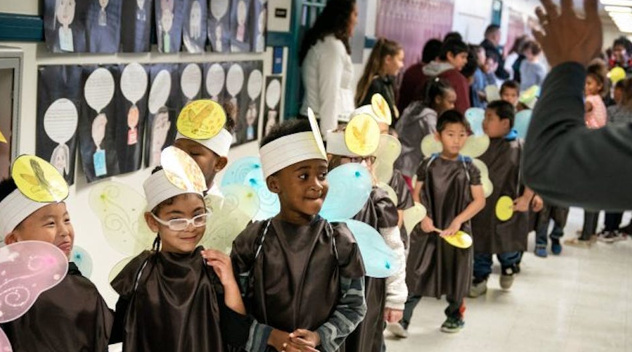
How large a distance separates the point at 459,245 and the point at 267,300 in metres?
2.52

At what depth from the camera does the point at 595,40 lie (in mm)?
1492

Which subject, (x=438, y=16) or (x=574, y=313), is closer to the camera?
(x=574, y=313)

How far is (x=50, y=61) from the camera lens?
385 cm

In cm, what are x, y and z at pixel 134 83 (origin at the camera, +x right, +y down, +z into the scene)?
(-82, -42, 453)

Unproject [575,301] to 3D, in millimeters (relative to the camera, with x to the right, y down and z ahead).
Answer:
(1659, 799, 6385)

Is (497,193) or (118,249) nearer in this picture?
(118,249)

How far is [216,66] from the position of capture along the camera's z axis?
216 inches

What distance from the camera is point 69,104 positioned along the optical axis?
13.0 feet

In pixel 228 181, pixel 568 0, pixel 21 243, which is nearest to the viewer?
pixel 568 0

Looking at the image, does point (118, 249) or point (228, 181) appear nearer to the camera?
point (118, 249)

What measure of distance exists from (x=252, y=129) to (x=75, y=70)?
7.55ft

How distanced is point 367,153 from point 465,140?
2.06 m

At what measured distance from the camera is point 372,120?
334 centimetres

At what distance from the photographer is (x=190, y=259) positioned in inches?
98.8

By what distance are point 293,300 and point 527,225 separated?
3.87 metres

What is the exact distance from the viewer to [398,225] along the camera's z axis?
12.7 ft

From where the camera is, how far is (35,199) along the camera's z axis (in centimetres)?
231

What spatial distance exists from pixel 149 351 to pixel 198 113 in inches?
41.8

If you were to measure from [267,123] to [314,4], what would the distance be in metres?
1.23

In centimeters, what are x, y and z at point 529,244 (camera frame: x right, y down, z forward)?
(176, 57, 828)

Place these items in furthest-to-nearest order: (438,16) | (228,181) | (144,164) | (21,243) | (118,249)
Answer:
(438,16) > (144,164) > (228,181) > (118,249) > (21,243)

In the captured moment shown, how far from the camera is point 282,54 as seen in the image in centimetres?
673
